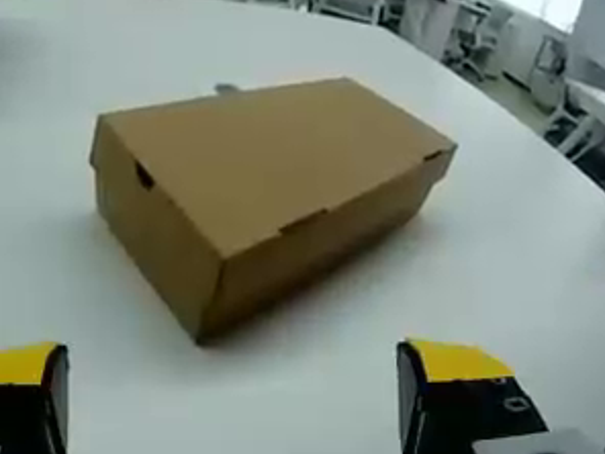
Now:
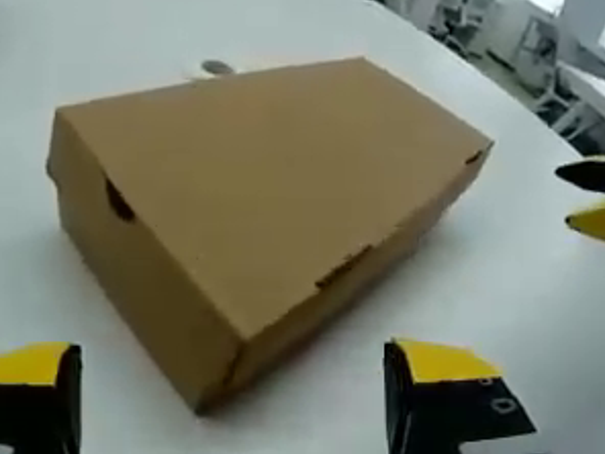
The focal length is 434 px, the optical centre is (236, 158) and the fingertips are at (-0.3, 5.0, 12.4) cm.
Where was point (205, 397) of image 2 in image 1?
[204, 326]
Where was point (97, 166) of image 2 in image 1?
[128, 152]
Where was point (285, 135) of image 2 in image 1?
[270, 135]
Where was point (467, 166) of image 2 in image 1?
[426, 162]
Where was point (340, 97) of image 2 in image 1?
[324, 108]
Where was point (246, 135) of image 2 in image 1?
[240, 134]
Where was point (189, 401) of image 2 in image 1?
[191, 333]
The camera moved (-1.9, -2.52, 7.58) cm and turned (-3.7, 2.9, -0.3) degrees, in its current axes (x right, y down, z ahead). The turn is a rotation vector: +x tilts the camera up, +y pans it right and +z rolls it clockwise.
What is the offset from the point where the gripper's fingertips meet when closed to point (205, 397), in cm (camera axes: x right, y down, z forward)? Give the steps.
In image 1: (204, 326)
Lens distortion: too large to triangulate
Depth by eye: about 17.3 cm
Right of the camera: about -1.4 cm
Down from the camera: about 10.7 cm
Offset = (right, down, depth) - fingertips = (-1.4, 10.7, 17.3) - (-0.3, 5.0, 12.4) = (-1.1, 5.7, 4.9) cm
Would the fingertips close on that exact spot? no
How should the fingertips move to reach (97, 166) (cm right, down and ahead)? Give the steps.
In image 1: (128, 152)
Lens distortion: small
Corrected for the turn = (128, 152) rotated by (3.7, -2.9, 0.3) degrees = (104, 123)
Shift in y = 123 - 166 = -43 px
Pixels from centre = 123 - 158 = -35 px
Depth = (focal length * move down - pixels from centre * move ahead) / shift = (434 * (-2.52) - (-35) * 7.58) / (-43) = (-1093.68 - (-265.3)) / (-43) = -828.38 / (-43) = 19.3 cm
Right of the camera: about -6.4 cm
Down from the camera: about 0.4 cm
Offset = (right, down, depth) - fingertips = (-6.4, 0.4, 19.3) - (-0.3, 5.0, 12.4) = (-6.1, -4.6, 6.9) cm
Would the fingertips close on that exact spot? no
